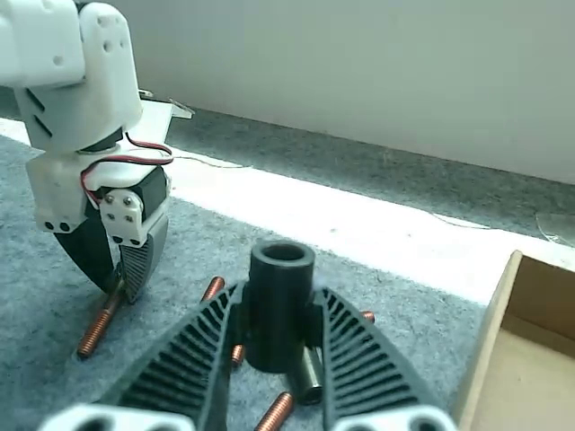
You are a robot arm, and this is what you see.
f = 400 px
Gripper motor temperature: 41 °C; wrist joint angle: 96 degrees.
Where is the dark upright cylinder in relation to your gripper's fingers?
The dark upright cylinder is between your gripper's two ribbed black fingers.
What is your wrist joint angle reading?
96 degrees
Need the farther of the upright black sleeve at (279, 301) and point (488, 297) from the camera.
point (488, 297)
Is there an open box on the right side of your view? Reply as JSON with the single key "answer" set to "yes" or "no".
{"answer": "yes"}
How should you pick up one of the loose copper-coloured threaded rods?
Grip it gently across its middle.
